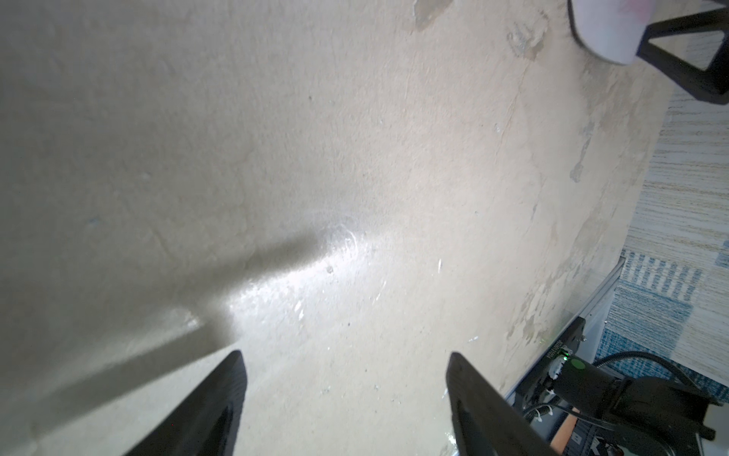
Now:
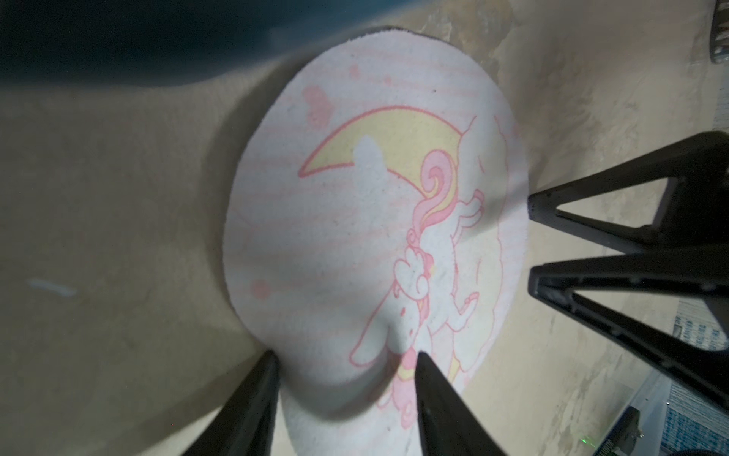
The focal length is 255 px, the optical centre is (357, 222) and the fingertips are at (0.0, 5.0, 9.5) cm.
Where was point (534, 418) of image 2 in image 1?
[509, 298]
